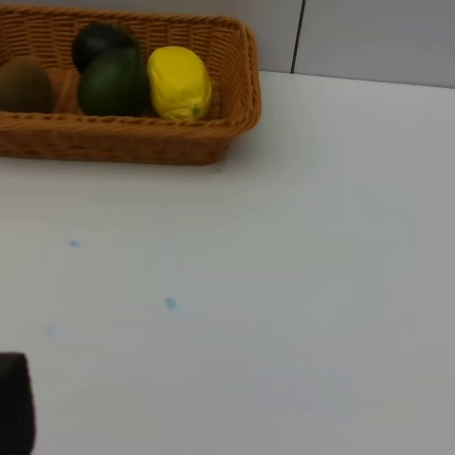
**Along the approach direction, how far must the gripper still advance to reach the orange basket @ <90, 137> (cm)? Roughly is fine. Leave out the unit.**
41

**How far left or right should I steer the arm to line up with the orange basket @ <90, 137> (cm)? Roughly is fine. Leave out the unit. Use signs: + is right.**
-13

